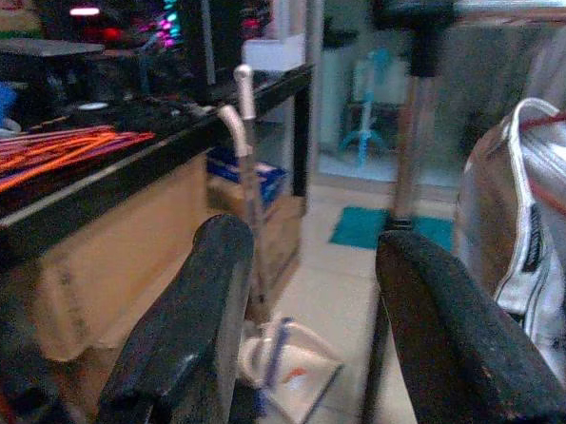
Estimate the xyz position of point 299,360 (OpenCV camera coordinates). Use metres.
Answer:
(0.046, 0.415, 1.085)

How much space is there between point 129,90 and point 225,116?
0.889 feet

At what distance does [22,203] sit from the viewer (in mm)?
493

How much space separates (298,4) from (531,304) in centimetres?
112.2

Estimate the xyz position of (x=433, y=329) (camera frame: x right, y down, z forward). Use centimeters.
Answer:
(2.7, 2.1, 6.9)

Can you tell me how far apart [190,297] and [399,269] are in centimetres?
4.8

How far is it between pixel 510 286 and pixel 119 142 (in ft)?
1.958

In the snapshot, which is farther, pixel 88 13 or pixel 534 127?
pixel 88 13

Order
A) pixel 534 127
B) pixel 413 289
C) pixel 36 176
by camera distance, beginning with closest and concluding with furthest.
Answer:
pixel 413 289 → pixel 534 127 → pixel 36 176

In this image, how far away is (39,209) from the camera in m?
0.505

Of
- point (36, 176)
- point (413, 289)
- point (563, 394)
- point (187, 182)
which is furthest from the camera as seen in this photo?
point (187, 182)

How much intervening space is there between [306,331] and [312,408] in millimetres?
203

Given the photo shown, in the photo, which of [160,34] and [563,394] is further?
[160,34]

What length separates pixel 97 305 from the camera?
66.1 cm

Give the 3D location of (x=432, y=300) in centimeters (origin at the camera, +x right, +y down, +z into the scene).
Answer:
(2.7, 1.6, 7.1)

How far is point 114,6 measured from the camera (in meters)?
0.935

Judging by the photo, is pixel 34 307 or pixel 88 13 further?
pixel 88 13

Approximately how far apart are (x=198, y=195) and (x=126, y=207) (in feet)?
0.808

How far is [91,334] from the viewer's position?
2.159ft

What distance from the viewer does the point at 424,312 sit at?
7.3cm

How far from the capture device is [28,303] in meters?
0.549

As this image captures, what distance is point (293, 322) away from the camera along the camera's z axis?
43.99 inches

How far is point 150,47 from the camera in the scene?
2.894ft
